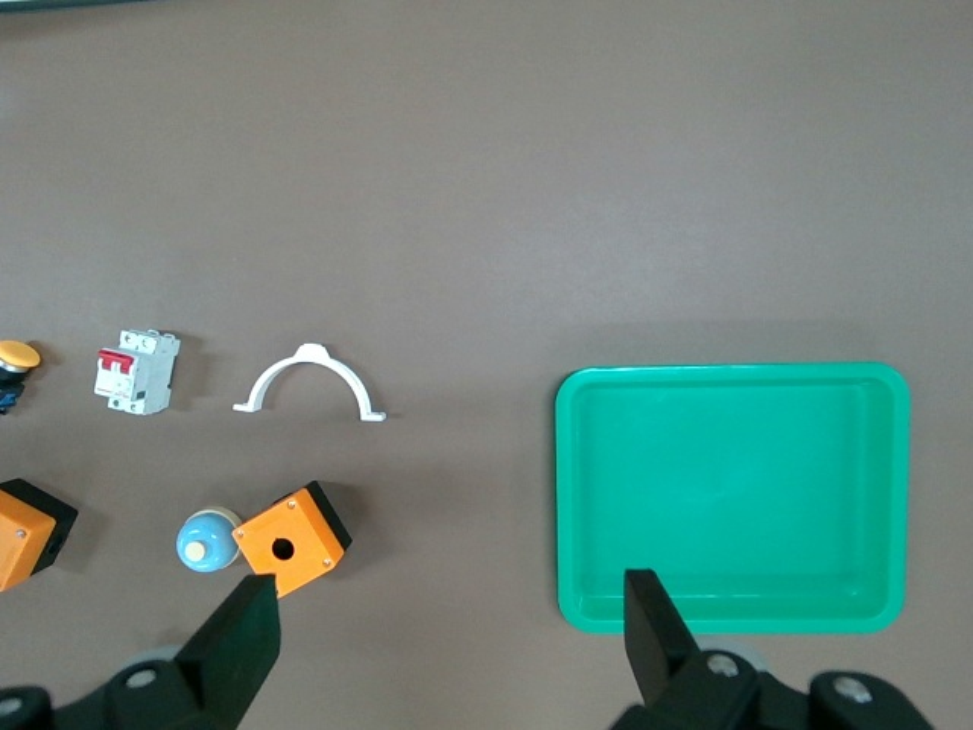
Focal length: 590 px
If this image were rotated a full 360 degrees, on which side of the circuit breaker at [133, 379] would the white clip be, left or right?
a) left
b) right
b
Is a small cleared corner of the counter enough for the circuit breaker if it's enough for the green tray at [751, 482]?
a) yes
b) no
a
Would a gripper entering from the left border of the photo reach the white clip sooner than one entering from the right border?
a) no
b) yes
b
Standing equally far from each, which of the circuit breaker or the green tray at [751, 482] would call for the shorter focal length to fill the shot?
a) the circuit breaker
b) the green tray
b
